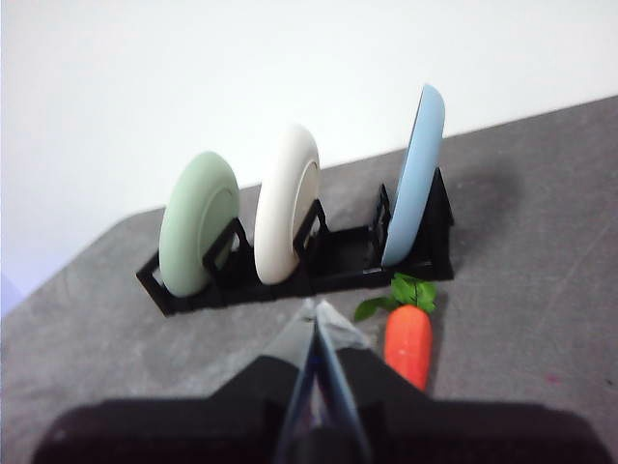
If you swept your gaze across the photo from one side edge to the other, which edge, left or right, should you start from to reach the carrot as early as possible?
right
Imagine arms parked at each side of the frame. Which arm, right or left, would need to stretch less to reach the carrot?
right
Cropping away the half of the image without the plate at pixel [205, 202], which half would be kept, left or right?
left
